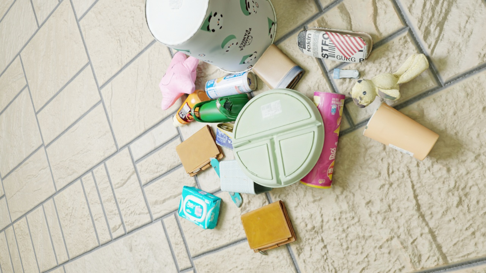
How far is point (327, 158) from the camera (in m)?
0.748
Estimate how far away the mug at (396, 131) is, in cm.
69.6
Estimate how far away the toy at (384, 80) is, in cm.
69.5
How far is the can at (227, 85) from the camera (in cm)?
92.4
